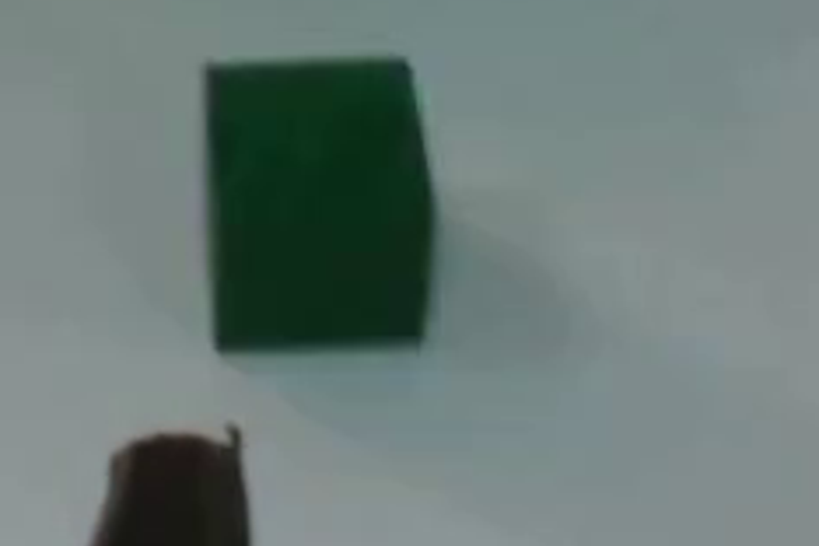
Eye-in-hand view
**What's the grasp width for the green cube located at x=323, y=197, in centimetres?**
Approximately 4.8 centimetres

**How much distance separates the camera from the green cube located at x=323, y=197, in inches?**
Approximately 18.4 inches

